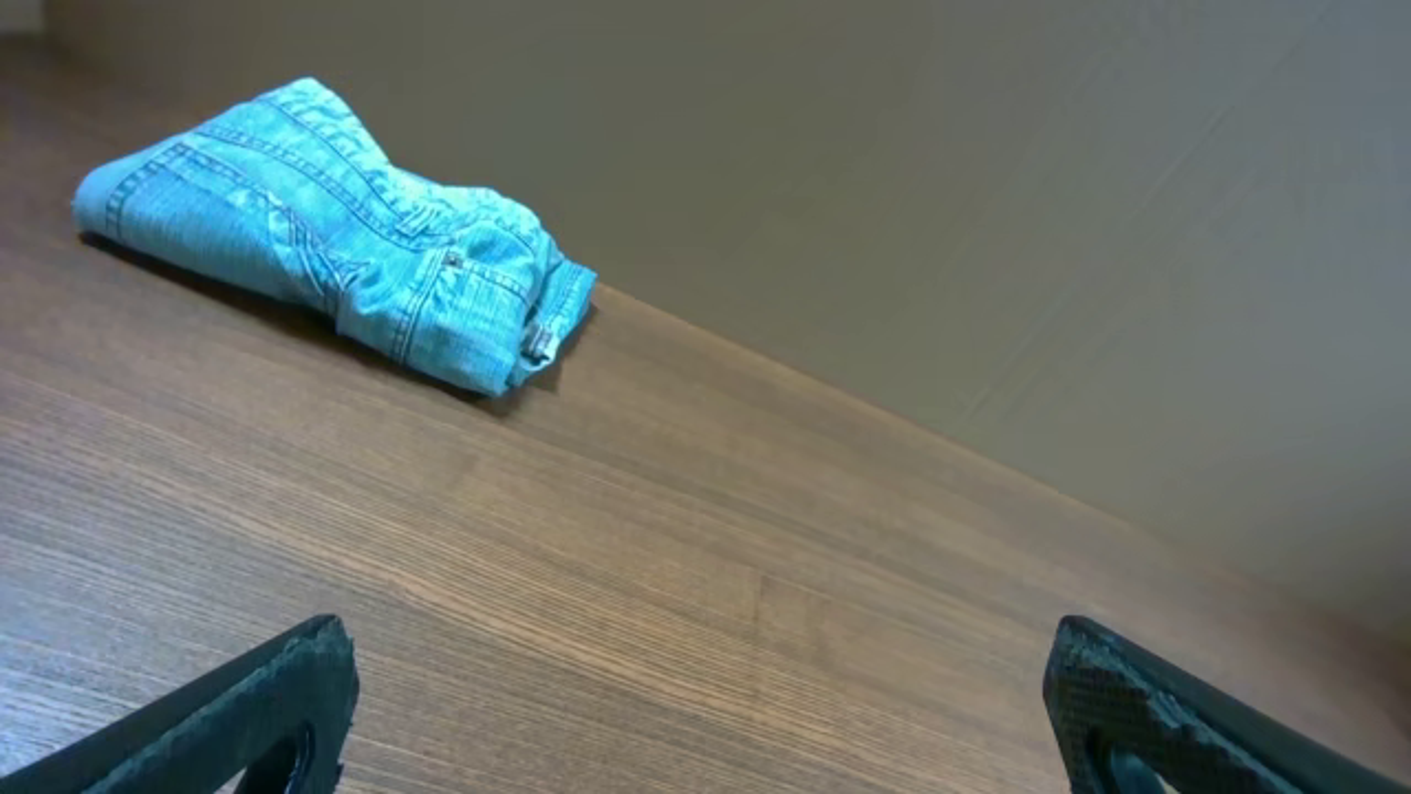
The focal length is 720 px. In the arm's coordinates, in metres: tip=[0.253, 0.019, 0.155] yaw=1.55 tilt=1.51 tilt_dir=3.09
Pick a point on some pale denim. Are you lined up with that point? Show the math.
Pale denim: pixel (267, 199)
Where the gripper would land if lowered straight down: below the image
Error right in the image ≈ -0.204 m
Error up in the image ≈ 0.311 m
Image right, in the arm's axes = (cos(yaw), sin(yaw)) = (cos(1.55), sin(1.55)) = (0.021, 1.000)
Image up, in the arm's axes = (-sin(yaw), cos(yaw)) = (-1.000, 0.021)
Move = error right × image right + error up × image up = -0.204 × (0.021, 1.000) + 0.311 × (-1.000, 0.021) = (-0.315, -0.197) m
Goal = tip + move = (0.253, 0.019) + (-0.315, -0.197) = (-0.062, -0.178) m
Length of the move = √((-0.315)² + (-0.197)²) = 0.372 m
Lined up (within 0.02 m)? 0.372 ≥ 0.02, so no
